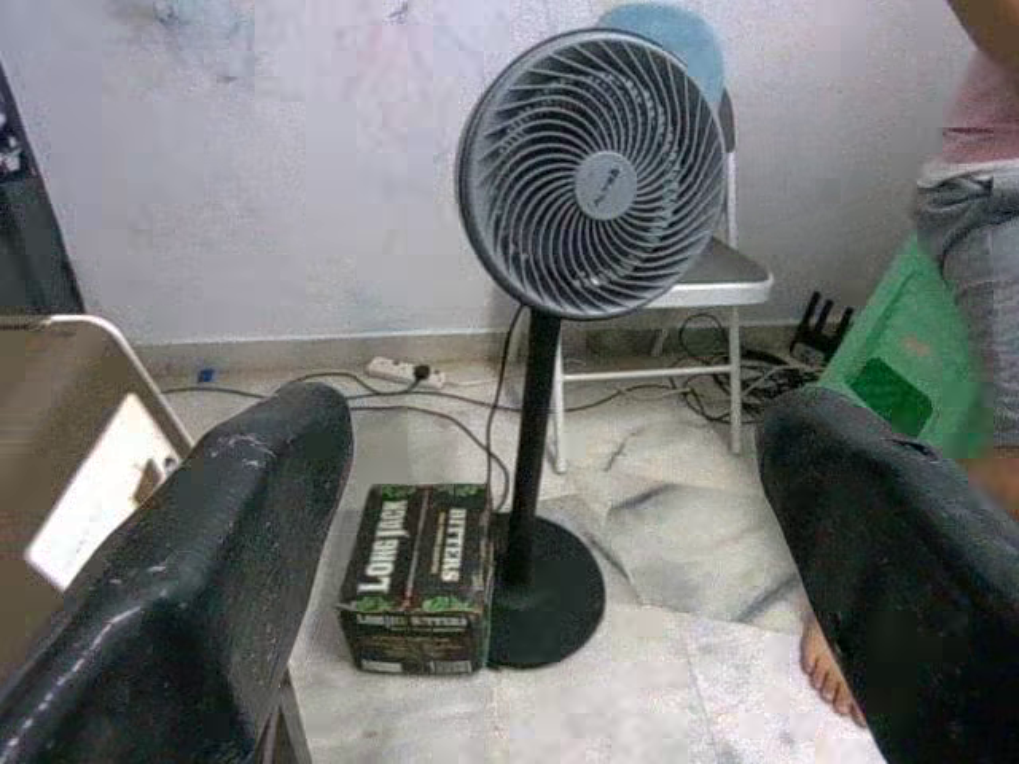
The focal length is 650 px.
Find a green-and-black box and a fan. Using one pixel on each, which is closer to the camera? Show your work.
Green-and-black box: pixel (417, 575), depth: about 85.3 cm
Fan: pixel (591, 175), depth: about 58.2 cm
Depths: 58.2 < 85.3
Answer: fan
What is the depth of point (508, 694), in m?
0.879
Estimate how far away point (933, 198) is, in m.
0.894
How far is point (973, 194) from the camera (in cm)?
82.1
